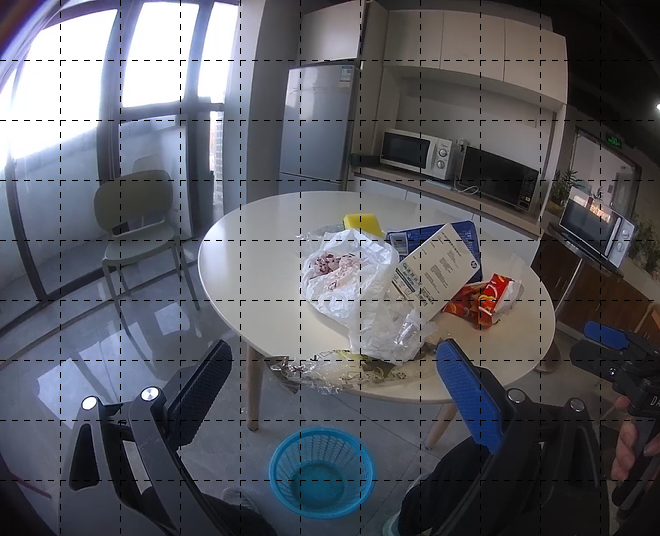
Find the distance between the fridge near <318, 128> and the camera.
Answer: 134.6cm
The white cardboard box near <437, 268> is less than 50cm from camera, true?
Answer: yep
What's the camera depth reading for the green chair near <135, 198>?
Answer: 100.2cm
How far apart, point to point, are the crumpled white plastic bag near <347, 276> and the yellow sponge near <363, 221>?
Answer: 16.4cm
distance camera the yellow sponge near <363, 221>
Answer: 39.1cm
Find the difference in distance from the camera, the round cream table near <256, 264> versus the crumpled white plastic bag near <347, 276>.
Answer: 12.1cm
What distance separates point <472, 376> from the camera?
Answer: 7.8cm
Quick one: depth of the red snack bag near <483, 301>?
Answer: 26.9cm
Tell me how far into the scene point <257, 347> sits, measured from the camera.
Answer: 24.3cm
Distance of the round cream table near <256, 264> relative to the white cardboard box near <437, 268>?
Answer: 25.9cm
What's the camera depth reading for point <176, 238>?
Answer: 102.3cm
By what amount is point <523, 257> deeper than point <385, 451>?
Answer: 26.8cm
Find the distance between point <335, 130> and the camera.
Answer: 130.3cm
